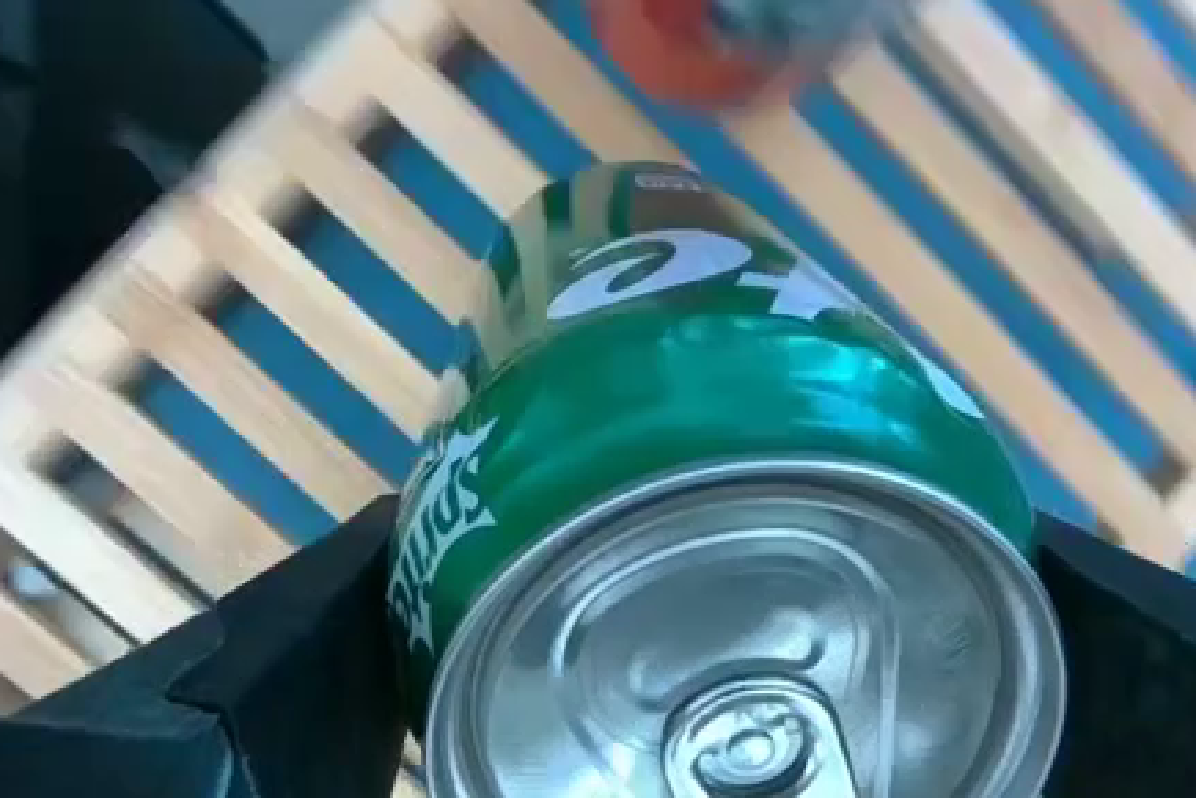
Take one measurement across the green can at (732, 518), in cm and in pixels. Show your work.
Physical size: about 5.9 cm
Opposite edges: (400, 518), (1029, 518)
Size in the image = 1029 - 400 = 629 px
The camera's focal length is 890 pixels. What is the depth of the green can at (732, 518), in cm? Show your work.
Depth = focal length * physical size / size in the image = 890 * 5.9 / 629 = 8.3 cm
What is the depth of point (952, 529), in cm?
7.8
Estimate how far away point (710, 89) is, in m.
0.193
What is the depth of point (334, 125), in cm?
21.1
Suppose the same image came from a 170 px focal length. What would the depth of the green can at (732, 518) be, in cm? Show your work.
Depth = focal length * physical size / size in the image = 170 * 5.9 / 629 = 1.6 cm
